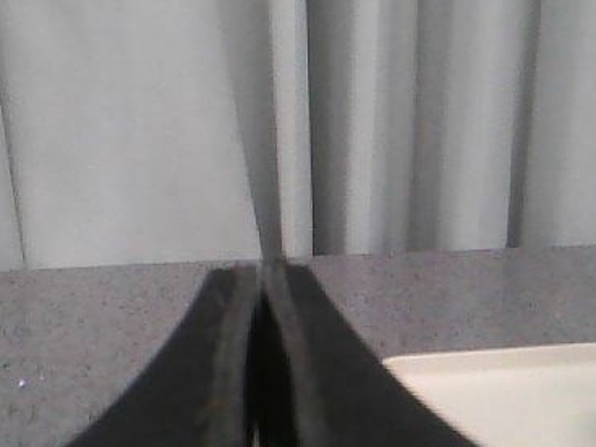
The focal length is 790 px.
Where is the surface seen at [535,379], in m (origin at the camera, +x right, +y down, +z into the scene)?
(0.135, 0.088, 0.478)

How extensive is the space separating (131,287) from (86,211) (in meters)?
0.079

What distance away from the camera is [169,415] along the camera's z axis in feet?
0.248

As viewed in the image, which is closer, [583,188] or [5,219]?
[5,219]

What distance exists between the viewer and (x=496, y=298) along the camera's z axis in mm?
594

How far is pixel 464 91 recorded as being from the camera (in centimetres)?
66.5

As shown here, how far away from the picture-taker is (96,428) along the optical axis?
0.073 m

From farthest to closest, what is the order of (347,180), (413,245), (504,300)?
1. (413,245)
2. (347,180)
3. (504,300)

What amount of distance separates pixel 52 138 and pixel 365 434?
0.579m

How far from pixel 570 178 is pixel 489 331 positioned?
0.230m

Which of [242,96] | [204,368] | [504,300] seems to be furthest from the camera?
[242,96]

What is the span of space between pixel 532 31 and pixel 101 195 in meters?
0.392

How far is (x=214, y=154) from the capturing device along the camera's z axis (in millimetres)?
629

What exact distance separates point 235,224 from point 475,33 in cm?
25.1

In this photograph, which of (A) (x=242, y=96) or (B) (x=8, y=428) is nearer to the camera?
(B) (x=8, y=428)

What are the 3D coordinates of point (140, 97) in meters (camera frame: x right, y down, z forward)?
(-0.123, -0.097, 0.606)

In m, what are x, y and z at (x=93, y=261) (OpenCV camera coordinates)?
(-0.166, 0.031, 0.642)

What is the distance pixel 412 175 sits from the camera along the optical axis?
0.711 m

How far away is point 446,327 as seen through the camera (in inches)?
21.53

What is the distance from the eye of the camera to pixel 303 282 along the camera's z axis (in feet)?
0.363

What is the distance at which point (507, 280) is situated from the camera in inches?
24.69

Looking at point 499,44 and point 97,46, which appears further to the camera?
point 499,44

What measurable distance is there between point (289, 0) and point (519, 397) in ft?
1.079
